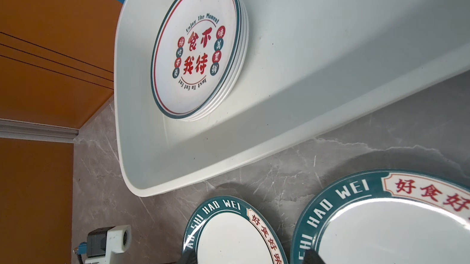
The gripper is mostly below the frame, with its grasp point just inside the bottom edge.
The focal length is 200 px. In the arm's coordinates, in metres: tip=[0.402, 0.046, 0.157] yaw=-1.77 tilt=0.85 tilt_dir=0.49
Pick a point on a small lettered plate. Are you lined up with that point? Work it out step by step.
Small lettered plate: at (432, 256)
Where the gripper would land if lowered straight down: (324, 215)
Offset right in the picture ~ 0.079 m
Offset up in the picture ~ -0.023 m
Picture right, in the arm's axes = (cos(yaw), sin(yaw)) = (cos(-1.77), sin(-1.77)) = (-0.198, -0.980)
Picture up, in the arm's axes = (-sin(yaw), cos(yaw)) = (0.980, -0.198)
Move = offset right * picture right + offset up * picture up = 0.079 * (-0.198, -0.980) + (-0.023) * (0.980, -0.198) = (-0.038, -0.073) m
Target = tip + move = (0.402, 0.046) + (-0.038, -0.073) = (0.364, -0.027) m
Length of the move = sqrt((-0.038)**2 + (-0.073)**2) = 0.082 m
Lined up (within 0.02 m)? 0.082 >= 0.02, so no
